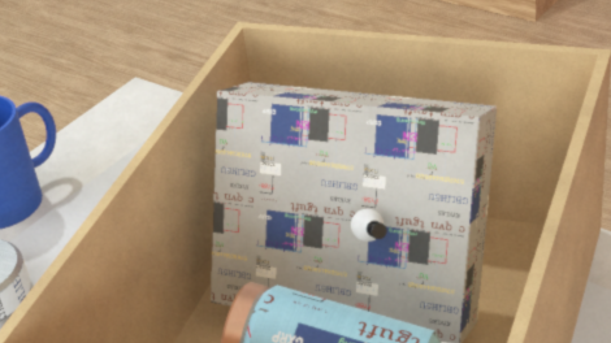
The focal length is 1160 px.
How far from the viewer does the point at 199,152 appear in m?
0.91

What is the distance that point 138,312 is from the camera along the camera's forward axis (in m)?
0.84

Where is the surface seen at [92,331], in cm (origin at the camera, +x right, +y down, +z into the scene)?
(-14.5, 10.9, 77.8)

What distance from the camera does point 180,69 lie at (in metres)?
2.96

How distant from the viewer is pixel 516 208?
3.186ft

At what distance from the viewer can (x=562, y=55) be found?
0.87m

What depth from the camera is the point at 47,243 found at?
102.8 cm

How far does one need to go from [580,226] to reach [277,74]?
0.950 feet

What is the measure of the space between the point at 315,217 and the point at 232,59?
168 mm

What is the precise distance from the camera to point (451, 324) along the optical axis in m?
0.83

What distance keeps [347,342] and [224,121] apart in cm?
22.4

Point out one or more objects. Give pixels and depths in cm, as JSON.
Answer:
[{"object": "bulb", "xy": [368, 225], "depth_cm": 81.1}]

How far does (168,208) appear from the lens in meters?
0.87

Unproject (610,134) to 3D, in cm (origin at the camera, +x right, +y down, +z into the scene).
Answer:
(65.4, -7.9, 253.3)
